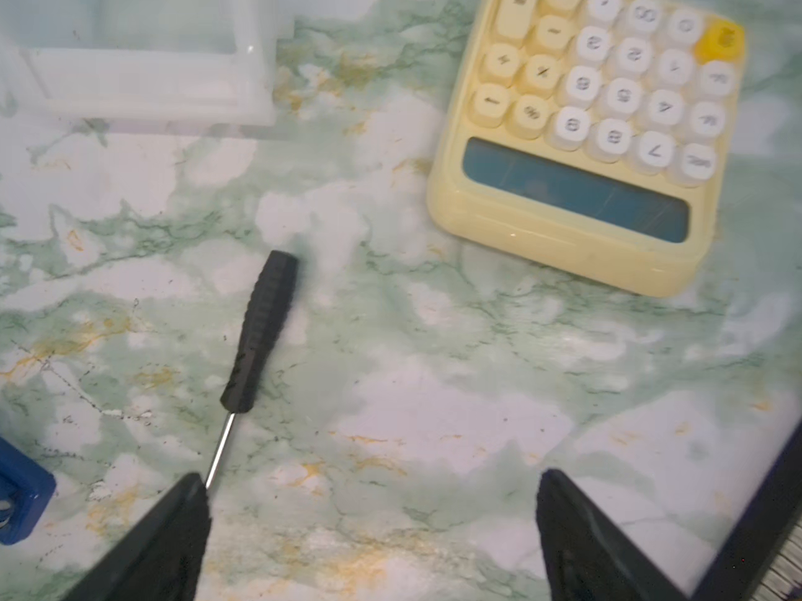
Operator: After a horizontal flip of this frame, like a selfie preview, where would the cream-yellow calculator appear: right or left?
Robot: Left.
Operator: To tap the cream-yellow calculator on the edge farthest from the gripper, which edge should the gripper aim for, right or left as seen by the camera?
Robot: Right.
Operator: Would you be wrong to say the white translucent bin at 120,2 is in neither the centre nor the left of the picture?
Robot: Yes.
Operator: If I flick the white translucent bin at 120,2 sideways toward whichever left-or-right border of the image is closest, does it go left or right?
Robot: Left.
